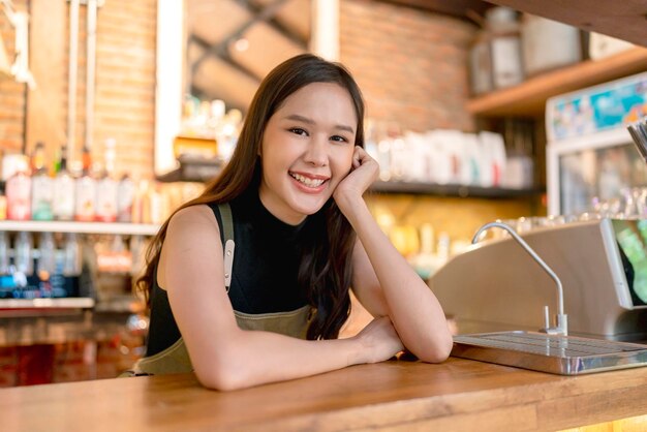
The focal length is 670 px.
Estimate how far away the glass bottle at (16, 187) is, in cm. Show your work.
Endpoints: (14, 153), (21, 220)
Physical size ≈ 32.7 cm
Apparent size = sqrt((21 - 14)^2 + (220 - 153)^2) = 67 px
Depth = focal length * physical size / apparent size = 670 * 32.7 / 67 = 327.0 cm
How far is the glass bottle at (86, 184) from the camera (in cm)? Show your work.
Endpoints: (87, 148), (84, 221)
Physical size ≈ 37.5 cm
Apparent size = sqrt((87 - 84)^2 + (221 - 148)^2) = 73 px
Depth = focal length * physical size / apparent size = 670 * 37.5 / 73 = 344.2 cm
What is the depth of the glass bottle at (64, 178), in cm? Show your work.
Endpoints: (63, 145), (63, 220)
Physical size ≈ 37.8 cm
Apparent size = 220 - 145 = 75 px
Depth = focal length * physical size / apparent size = 670 * 37.8 / 75 = 337.7 cm
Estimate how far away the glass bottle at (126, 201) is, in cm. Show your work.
Endpoints: (125, 173), (125, 222)
Physical size ≈ 25.5 cm
Apparent size = 222 - 173 = 49 px
Depth = focal length * physical size / apparent size = 670 * 25.5 / 49 = 348.7 cm
